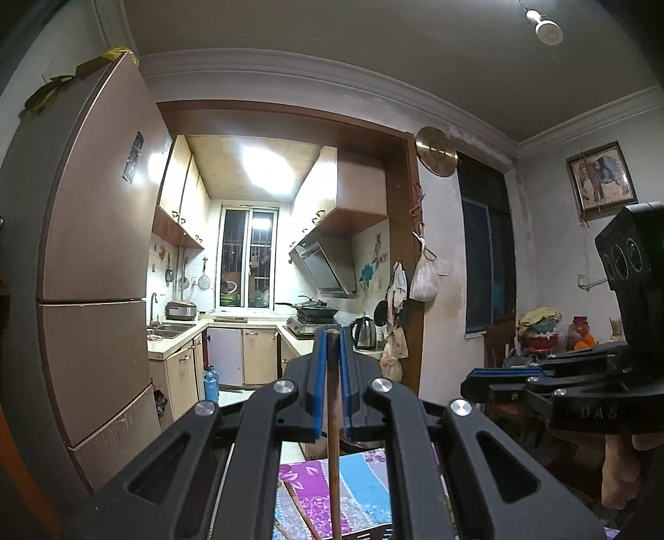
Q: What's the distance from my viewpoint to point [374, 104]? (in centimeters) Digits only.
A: 132.0
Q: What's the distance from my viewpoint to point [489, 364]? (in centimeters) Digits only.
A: 143.3
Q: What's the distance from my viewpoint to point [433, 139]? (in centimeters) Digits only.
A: 139.7
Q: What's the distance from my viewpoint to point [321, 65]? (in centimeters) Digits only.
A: 116.7
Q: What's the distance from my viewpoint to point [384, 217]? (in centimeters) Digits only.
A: 165.1
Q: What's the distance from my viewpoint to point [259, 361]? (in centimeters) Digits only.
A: 262.2
